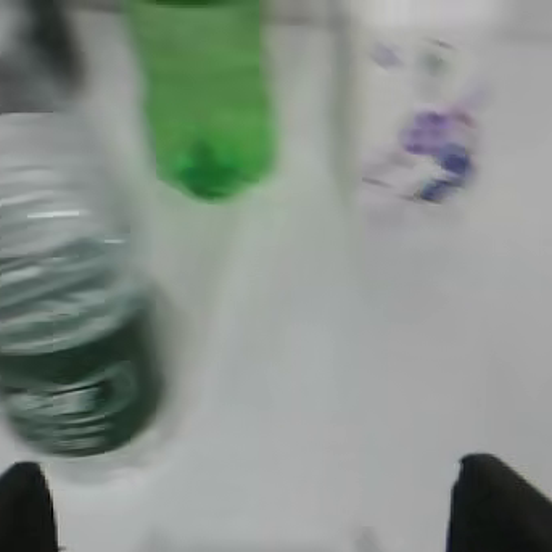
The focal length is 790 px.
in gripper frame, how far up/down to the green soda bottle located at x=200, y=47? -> Up: 56 mm
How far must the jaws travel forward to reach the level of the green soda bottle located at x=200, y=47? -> 215 mm
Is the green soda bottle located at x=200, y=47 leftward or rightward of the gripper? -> Left
